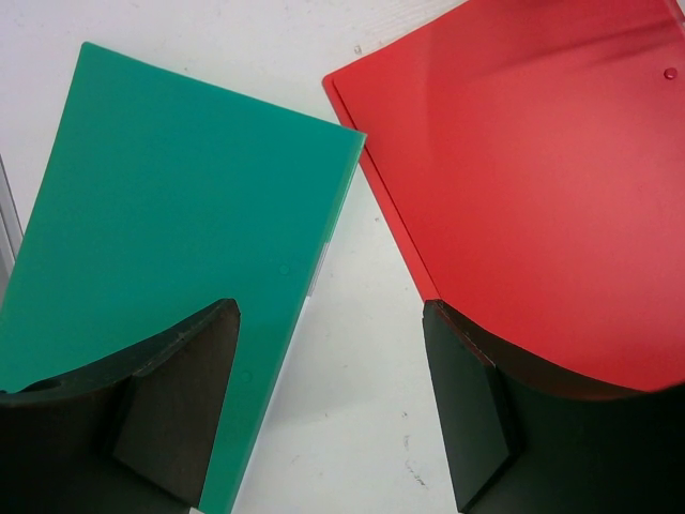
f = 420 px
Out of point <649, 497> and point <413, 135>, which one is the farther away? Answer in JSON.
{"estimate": "point <413, 135>"}
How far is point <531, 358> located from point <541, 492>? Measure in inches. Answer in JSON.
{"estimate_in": 1.2}
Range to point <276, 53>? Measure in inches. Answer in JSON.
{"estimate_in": 12.7}
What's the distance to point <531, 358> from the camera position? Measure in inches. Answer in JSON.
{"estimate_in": 3.6}
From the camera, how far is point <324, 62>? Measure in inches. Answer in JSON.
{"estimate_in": 12.6}
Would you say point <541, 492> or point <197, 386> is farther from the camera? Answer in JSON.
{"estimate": "point <197, 386>"}
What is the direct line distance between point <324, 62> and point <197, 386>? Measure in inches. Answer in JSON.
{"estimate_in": 11.1}
